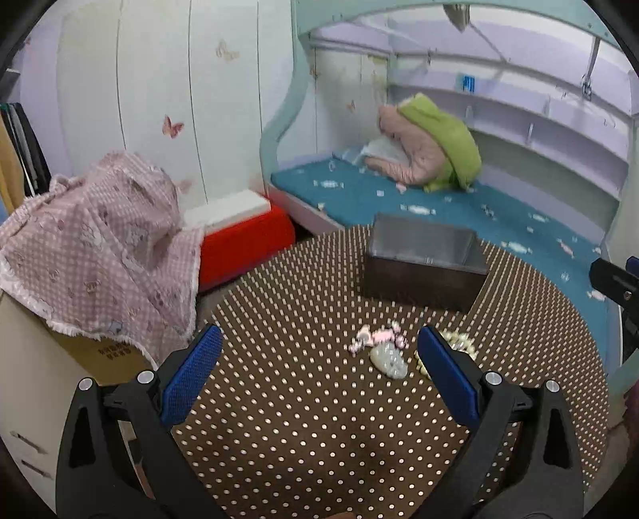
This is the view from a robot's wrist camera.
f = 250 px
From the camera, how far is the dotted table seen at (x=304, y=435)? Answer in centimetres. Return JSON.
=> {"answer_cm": 16.6}
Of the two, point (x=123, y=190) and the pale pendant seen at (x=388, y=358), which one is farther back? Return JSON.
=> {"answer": "point (x=123, y=190)"}
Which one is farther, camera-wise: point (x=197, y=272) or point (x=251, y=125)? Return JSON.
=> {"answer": "point (x=251, y=125)"}
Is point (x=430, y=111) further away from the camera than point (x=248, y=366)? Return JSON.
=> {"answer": true}
